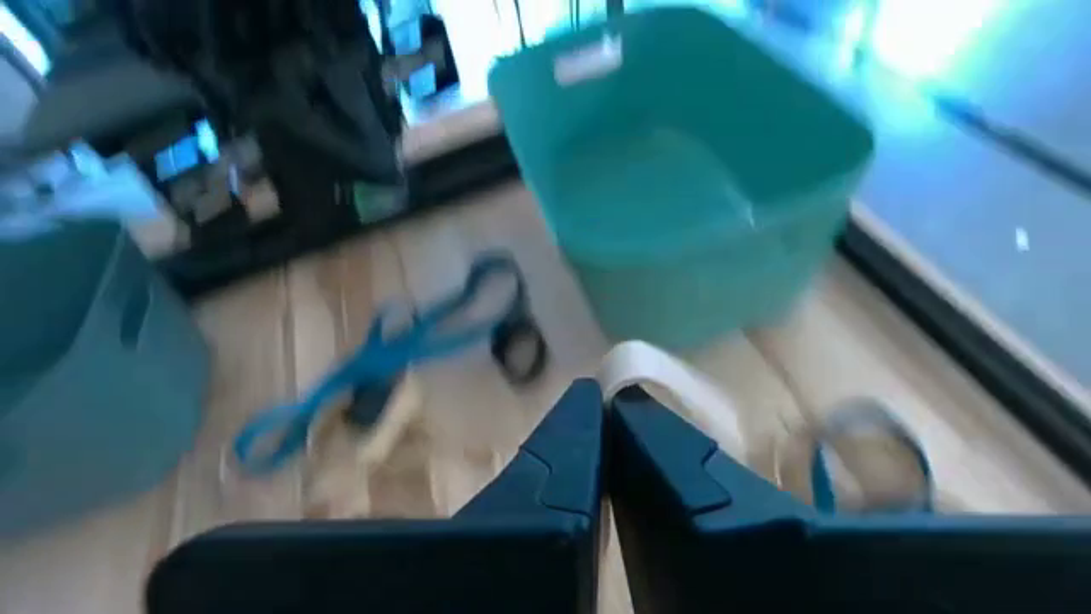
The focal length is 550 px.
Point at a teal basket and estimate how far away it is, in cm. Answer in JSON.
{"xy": [691, 154], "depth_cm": 49.1}
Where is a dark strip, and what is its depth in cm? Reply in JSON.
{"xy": [1035, 403], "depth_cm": 29.3}
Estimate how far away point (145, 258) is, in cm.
38.8
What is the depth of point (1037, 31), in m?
2.00
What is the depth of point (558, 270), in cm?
44.2
